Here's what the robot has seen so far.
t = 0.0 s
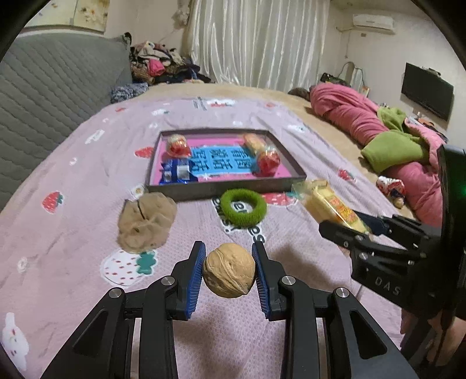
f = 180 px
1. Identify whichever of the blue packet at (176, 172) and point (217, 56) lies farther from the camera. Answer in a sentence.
Checking the blue packet at (176, 172) against point (217, 56), the farther from the camera turns out to be point (217, 56).
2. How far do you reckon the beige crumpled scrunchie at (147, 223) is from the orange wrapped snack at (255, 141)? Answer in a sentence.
The orange wrapped snack at (255, 141) lies at a distance from the beige crumpled scrunchie at (147, 223) of about 32.2 cm.
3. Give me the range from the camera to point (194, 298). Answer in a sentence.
Point (194, 298) sits 7.8 cm from the camera.
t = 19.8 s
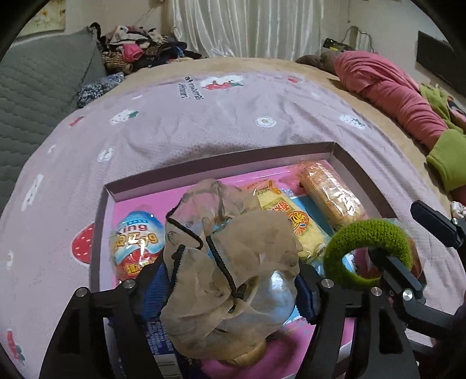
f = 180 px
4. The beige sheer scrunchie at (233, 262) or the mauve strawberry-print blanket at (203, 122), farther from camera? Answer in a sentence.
Between the beige sheer scrunchie at (233, 262) and the mauve strawberry-print blanket at (203, 122), the greater distance from the camera belongs to the mauve strawberry-print blanket.
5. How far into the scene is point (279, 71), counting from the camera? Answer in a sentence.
The depth at point (279, 71) is 59.2 cm.
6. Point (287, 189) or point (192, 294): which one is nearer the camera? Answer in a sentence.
Of the two, point (287, 189) and point (192, 294), the one nearest the camera is point (192, 294).
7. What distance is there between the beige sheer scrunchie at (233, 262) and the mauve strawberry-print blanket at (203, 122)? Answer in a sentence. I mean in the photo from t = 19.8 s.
The actual distance between the beige sheer scrunchie at (233, 262) and the mauve strawberry-print blanket at (203, 122) is close to 25.3 cm.
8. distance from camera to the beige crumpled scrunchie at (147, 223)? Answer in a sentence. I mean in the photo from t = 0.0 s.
The beige crumpled scrunchie at (147, 223) sits 21.2 cm from the camera.
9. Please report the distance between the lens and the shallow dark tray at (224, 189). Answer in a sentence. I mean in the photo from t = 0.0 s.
The range from the camera to the shallow dark tray at (224, 189) is 30.8 cm.
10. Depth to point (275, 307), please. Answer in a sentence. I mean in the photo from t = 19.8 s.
Seen from the camera, point (275, 307) lies at a depth of 7.2 cm.
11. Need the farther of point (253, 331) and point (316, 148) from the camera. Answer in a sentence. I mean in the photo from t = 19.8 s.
Of point (253, 331) and point (316, 148), the one sitting further away is point (316, 148).
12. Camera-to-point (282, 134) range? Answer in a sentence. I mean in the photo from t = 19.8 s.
Relative to the camera, point (282, 134) sits at a depth of 25.4 cm.
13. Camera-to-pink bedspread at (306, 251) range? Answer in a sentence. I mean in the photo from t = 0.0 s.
The pink bedspread at (306, 251) has a depth from the camera of 23.0 cm.
